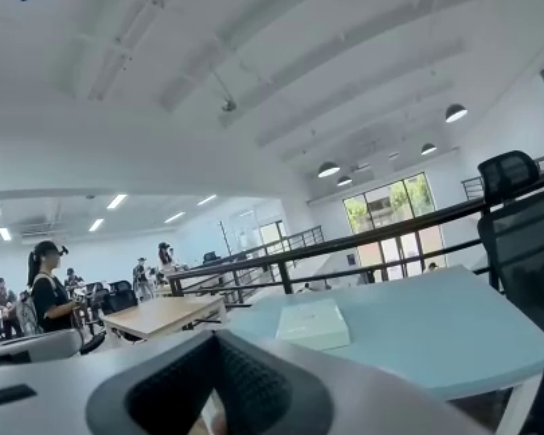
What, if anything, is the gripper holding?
The gripper does not appear to be holding any clearly identifiable object.
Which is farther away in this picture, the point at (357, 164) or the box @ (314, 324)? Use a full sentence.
Comparing the point at (357, 164) with the box @ (314, 324), the object at greater depth is the point at (357, 164).
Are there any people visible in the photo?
Yes, there are.
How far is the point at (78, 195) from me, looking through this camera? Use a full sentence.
From the viewpoint of this photo, the point at (78, 195) is 1.61 metres away.
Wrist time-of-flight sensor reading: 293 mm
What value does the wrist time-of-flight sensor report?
293 mm
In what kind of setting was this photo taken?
It was taken in a large, bright indoor room with white walls and several tables.
